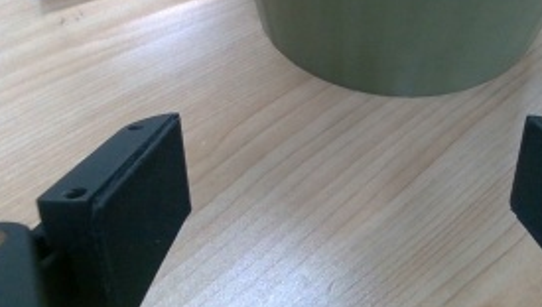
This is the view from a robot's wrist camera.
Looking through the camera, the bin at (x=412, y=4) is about 15.5 centimetres away.
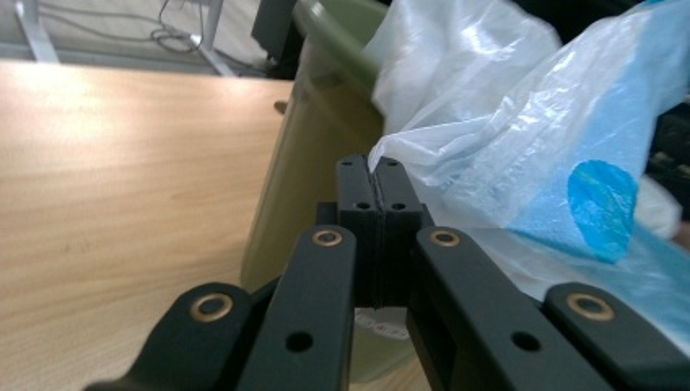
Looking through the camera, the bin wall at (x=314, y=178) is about 16.6 centimetres away.
